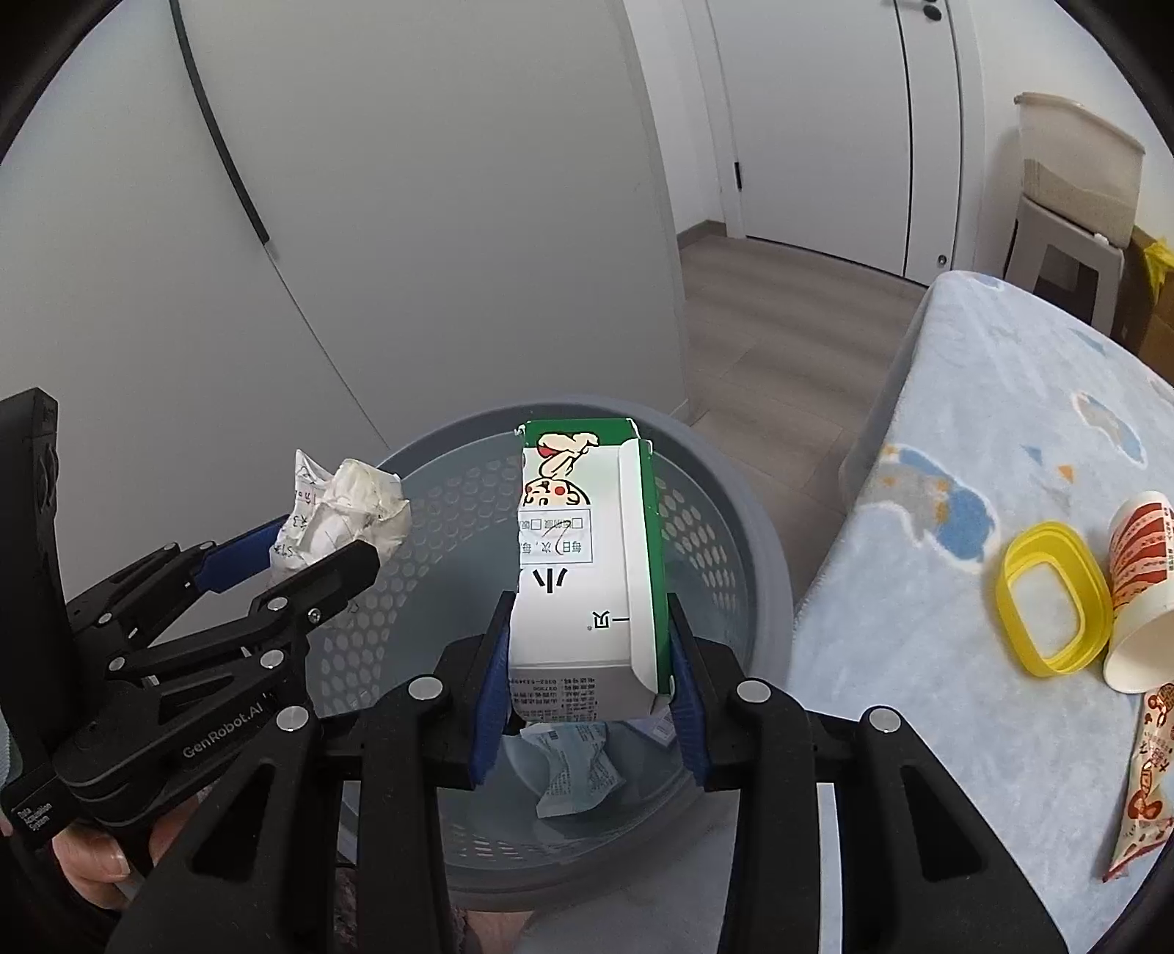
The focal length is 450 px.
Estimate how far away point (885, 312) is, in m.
1.004
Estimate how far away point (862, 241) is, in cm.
110.1
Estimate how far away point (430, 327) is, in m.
0.440
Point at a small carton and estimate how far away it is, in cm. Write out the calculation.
Location: (588, 624)
Opposite edges: (520, 571), (662, 568)
Apparent span = √((662 − 520)² + (571 − 568)²) = 142 px
True span ≈ 3.5 cm
Distance = focal length × true span ÷ apparent span = 450 × 3.5 ÷ 142 = 11.1 cm
